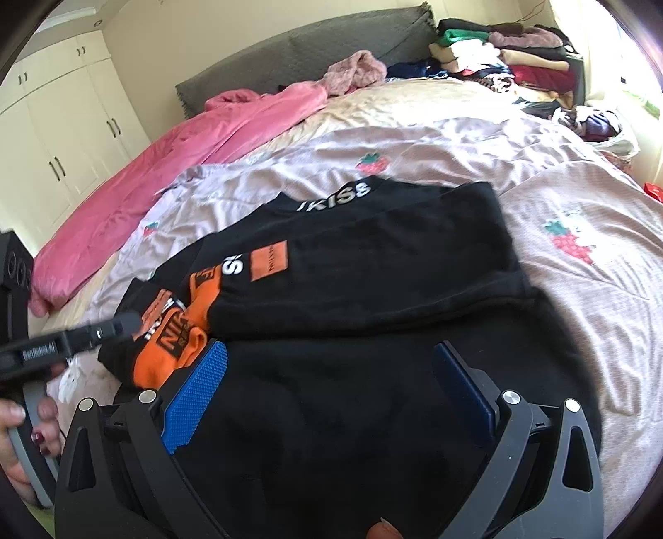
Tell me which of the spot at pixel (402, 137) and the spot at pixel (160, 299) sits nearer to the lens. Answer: the spot at pixel (160, 299)
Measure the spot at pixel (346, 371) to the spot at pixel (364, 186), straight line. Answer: 0.231 m
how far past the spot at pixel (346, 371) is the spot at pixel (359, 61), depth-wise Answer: 1.000 m
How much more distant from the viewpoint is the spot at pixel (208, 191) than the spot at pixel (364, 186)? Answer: 0.191 m
